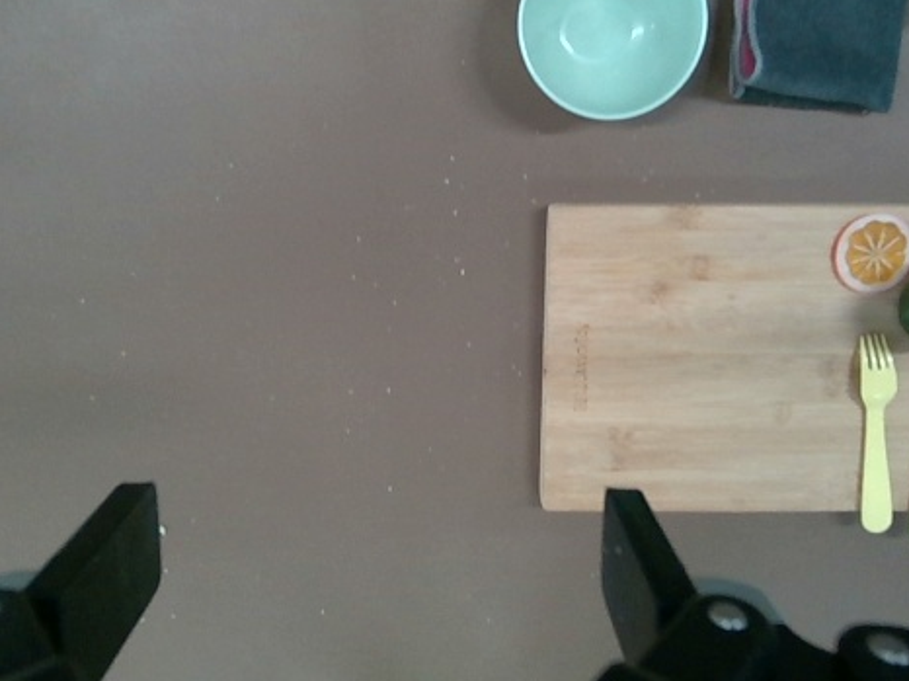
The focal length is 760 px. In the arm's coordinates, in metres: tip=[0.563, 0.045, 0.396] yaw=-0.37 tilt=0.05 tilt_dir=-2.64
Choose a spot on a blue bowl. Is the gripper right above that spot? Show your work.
Blue bowl: pixel (613, 4)
Spot straight below the gripper: (435, 229)
Error right in the image ≈ 0.123 m
Error up in the image ≈ 0.157 m
Image right, in the arm's axes = (cos(yaw), sin(yaw)) = (cos(-0.37), sin(-0.37)) = (0.932, -0.362)
Image up, in the arm's axes = (-sin(yaw), cos(yaw)) = (0.362, 0.932)
Move = error right × image right + error up × image up = 0.123 × (0.932, -0.362) + 0.157 × (0.362, 0.932) = (0.171, 0.102) m
Target = tip + move = (0.563, 0.045) + (0.171, 0.102) = (0.734, 0.147) m
Length of the move = √(0.171² + 0.102²) = 0.199 m
Lined up (within 0.02 m)? 0.199 ≥ 0.02, so no
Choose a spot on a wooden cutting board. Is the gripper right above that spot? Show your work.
Wooden cutting board: pixel (699, 369)
Spot straight below the gripper: (435, 229)
Error right in the image ≈ 0.195 m
Error up in the image ≈ -0.105 m
Image right, in the arm's axes = (cos(yaw), sin(yaw)) = (cos(-0.37), sin(-0.37)) = (0.932, -0.362)
Image up, in the arm's axes = (-sin(yaw), cos(yaw)) = (0.362, 0.932)
Move = error right × image right + error up × image up = 0.195 × (0.932, -0.362) + (-0.105) × (0.362, 0.932) = (0.144, -0.168) m
Target = tip + move = (0.563, 0.045) + (0.144, -0.168) = (0.707, -0.123) m
Length of the move = √(0.144² + (-0.168)²) = 0.221 m
Lined up (within 0.02 m)? 0.221 ≥ 0.02, so no
